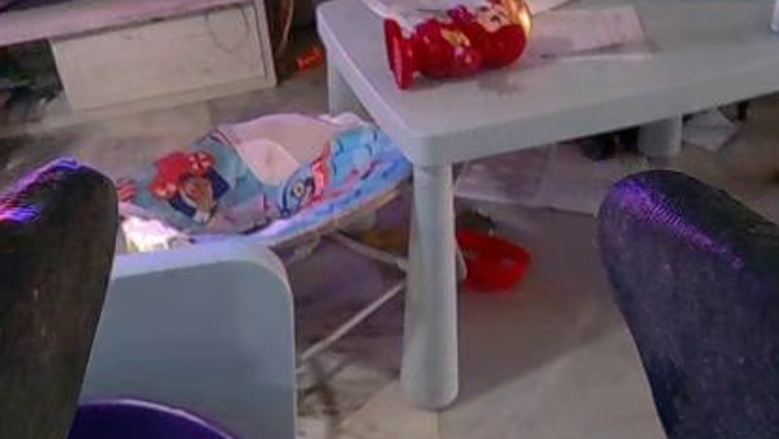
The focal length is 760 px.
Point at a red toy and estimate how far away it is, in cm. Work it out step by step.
Position in the image: (479, 40)
Opposite edges: (390, 59), (529, 17)
Span in the image = √((529 - 390)² + (59 - 17)²) = 145 px
Real span ≈ 18.1 cm
Depth = focal length × real span / span in the image = 760 × 18.1 / 145 = 94.9 cm
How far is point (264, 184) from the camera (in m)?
1.33
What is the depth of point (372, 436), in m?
1.07
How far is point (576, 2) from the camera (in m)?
1.14
